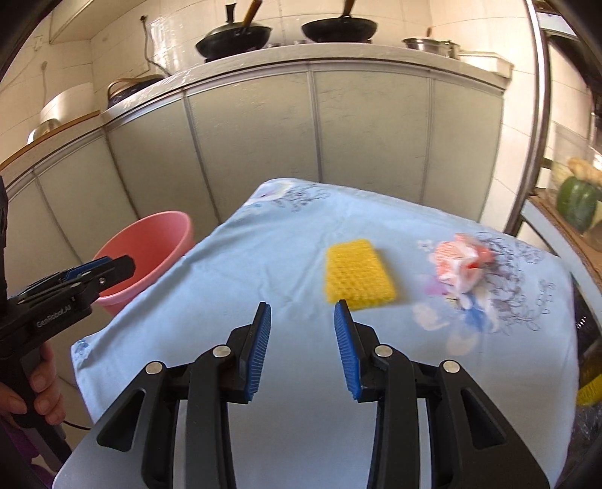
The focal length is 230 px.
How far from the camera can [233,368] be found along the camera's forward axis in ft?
0.238

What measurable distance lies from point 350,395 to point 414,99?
2.660 ft

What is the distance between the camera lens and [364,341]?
0.284ft

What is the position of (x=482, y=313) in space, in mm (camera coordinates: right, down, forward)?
(185, 68, 177)

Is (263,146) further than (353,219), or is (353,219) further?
(263,146)

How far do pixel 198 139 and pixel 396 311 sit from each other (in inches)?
29.93

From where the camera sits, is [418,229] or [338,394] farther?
[418,229]

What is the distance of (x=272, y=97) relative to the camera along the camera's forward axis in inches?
23.30

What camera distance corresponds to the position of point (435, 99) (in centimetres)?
56.9

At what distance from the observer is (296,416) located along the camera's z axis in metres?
0.139

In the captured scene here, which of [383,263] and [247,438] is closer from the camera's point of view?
[247,438]

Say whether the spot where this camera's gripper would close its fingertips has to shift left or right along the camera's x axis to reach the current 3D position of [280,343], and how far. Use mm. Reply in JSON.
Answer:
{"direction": "left", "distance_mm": 20}

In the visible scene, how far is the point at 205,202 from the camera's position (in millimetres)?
813

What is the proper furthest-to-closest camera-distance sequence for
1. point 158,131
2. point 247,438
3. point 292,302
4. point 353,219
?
1. point 158,131
2. point 353,219
3. point 292,302
4. point 247,438

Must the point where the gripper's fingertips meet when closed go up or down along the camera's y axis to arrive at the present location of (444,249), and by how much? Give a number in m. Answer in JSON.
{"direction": "up", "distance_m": 0.035}

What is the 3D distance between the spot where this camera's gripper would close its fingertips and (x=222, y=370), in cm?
6.7

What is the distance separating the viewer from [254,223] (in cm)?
32.5

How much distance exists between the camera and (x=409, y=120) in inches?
24.85

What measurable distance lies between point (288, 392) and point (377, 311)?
10.9 cm

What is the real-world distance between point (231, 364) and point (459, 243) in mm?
235

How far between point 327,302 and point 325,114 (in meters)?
0.626

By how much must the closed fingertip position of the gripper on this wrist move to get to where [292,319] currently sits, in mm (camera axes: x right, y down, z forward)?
(-10, 30, 79)

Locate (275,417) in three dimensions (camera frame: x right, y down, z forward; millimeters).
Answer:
(-20, 128, 139)

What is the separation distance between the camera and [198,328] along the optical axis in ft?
0.677

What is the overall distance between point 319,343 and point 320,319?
0.024 meters

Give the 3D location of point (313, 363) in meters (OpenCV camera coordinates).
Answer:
(0.009, 0.095, 0.173)

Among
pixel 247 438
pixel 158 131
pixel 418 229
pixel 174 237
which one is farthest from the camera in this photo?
pixel 158 131
